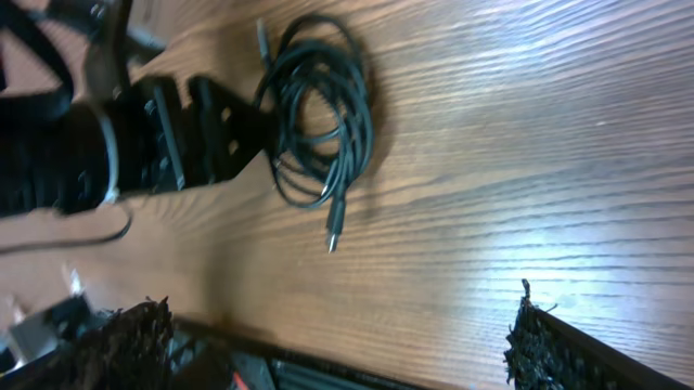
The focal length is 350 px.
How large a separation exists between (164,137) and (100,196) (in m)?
0.047

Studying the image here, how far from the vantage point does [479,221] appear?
0.244 meters

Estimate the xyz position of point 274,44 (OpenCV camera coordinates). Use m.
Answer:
(-0.056, -0.120, 0.284)

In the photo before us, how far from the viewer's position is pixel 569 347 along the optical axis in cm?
7.3

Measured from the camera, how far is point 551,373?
8.0cm

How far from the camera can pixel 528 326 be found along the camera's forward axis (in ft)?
0.288

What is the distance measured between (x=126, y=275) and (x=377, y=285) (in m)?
0.535

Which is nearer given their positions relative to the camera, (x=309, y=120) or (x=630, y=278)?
(x=630, y=278)

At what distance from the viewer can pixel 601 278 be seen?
215mm

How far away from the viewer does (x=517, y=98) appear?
20.5 cm

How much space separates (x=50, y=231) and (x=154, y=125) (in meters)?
0.807

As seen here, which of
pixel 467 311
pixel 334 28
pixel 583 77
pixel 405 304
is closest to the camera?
pixel 583 77

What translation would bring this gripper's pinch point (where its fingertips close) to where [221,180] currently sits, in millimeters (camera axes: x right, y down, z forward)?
(-75, -43, 122)

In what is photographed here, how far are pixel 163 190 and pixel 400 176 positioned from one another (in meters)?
0.162

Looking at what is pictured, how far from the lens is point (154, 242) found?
52.5cm

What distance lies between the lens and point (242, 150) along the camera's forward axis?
240mm

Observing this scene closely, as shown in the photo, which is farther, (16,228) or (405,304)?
(16,228)

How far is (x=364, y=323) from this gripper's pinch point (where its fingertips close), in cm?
26.4

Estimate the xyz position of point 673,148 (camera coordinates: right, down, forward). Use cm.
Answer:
(16.7, -2.2, 17.7)

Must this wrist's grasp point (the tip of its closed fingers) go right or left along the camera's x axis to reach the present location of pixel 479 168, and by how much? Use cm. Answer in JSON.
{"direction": "right", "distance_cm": 9.0}

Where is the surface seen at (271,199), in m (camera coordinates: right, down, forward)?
(-0.072, 0.007, 0.352)

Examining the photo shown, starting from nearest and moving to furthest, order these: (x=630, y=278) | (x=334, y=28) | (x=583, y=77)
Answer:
1. (x=583, y=77)
2. (x=630, y=278)
3. (x=334, y=28)

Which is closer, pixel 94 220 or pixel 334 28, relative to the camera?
pixel 334 28

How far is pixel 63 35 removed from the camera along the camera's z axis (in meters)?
0.456

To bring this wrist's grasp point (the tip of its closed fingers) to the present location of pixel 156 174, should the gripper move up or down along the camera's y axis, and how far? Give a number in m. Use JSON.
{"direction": "up", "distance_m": 0.046}

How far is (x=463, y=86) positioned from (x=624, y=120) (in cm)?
8.6

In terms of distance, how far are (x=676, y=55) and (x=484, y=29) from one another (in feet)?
0.294
